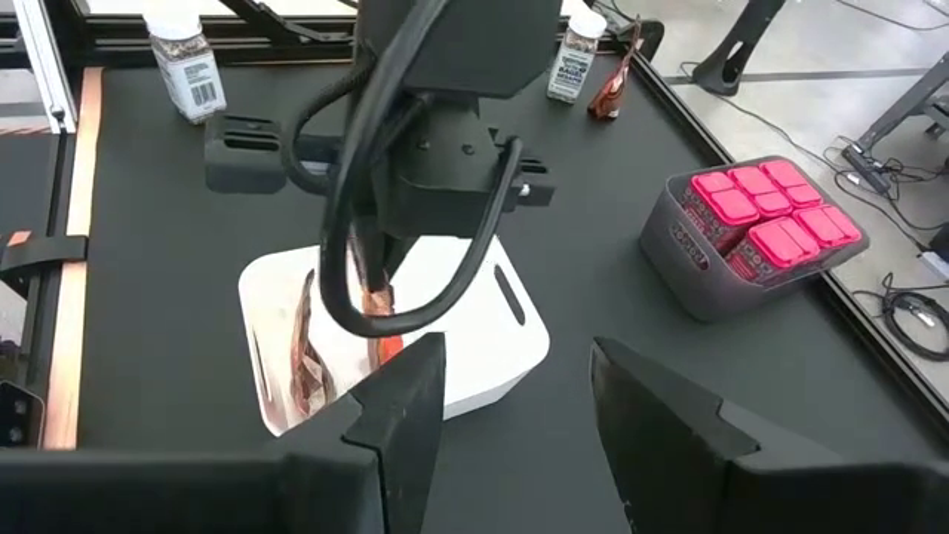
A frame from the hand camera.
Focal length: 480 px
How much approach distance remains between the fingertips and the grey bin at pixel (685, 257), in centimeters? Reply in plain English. Along where the gripper points, the separation between its tips and the grey bin at pixel (685, 257) is 34.7 cm.
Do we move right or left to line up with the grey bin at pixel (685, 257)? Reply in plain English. The grey bin at pixel (685, 257) is positioned to the gripper's right.
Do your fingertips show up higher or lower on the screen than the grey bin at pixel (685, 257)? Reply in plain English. The fingertips are lower in the picture.
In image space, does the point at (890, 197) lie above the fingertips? Yes.
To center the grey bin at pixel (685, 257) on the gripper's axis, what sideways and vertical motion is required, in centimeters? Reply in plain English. Aligning the claw with the grey bin at pixel (685, 257) in the tool frame takes 19.3 cm right and 9.8 cm down.
